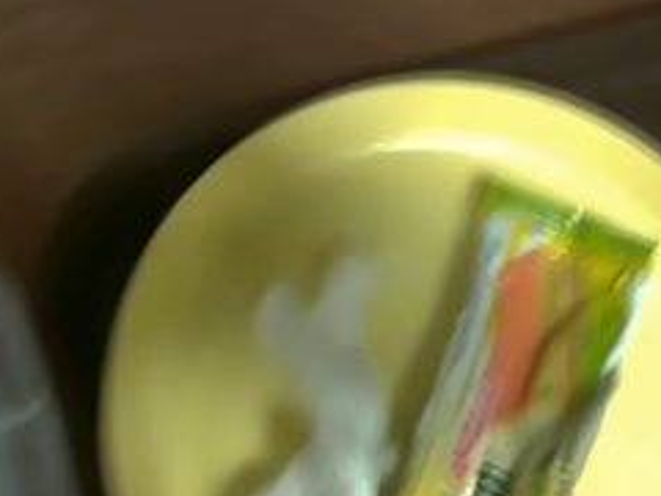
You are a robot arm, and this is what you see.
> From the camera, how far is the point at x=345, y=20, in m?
0.302 metres.
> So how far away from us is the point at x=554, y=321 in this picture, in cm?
24.9 centimetres.
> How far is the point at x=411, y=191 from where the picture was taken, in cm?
27.2 centimetres.
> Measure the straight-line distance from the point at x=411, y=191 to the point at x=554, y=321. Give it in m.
0.058 metres.
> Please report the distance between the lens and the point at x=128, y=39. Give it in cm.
29.7 centimetres.
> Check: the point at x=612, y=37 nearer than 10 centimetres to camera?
Nope.
